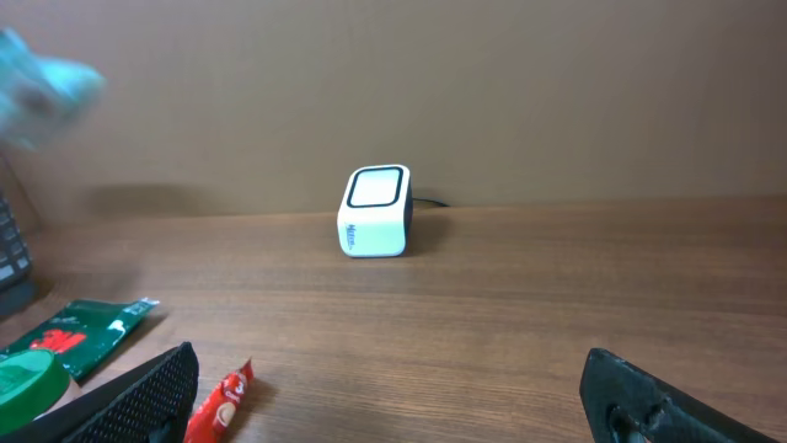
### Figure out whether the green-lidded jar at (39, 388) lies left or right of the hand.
left

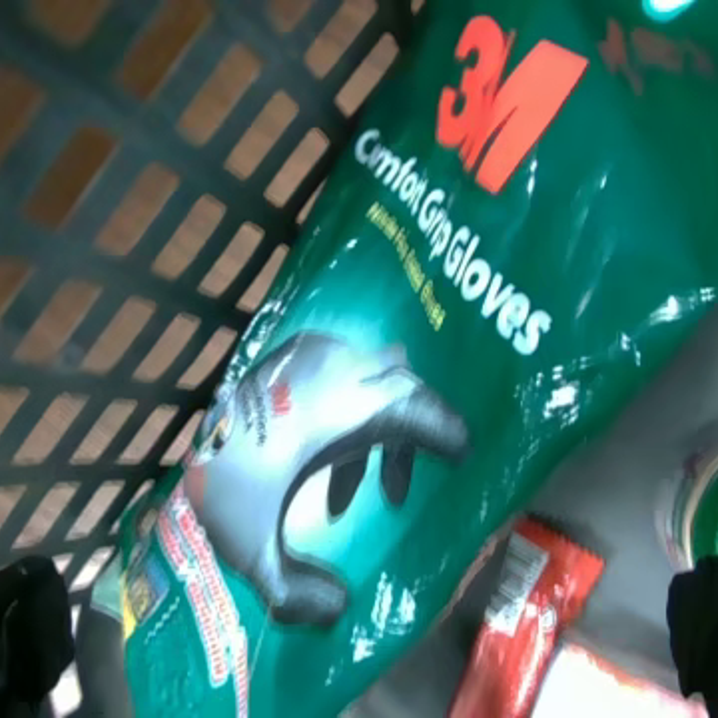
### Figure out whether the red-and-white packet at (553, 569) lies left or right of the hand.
right

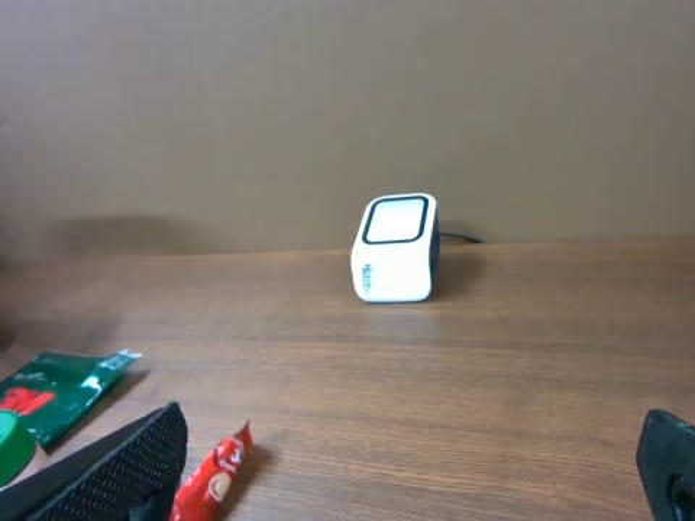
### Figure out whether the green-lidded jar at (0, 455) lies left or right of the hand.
left

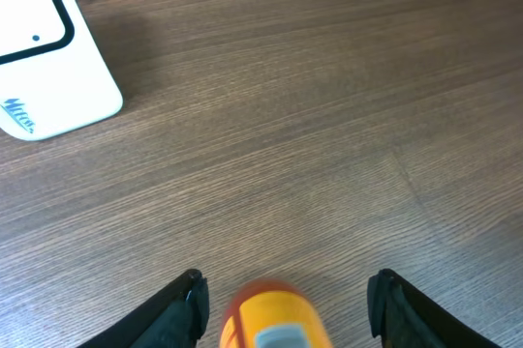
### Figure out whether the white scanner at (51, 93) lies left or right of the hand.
left

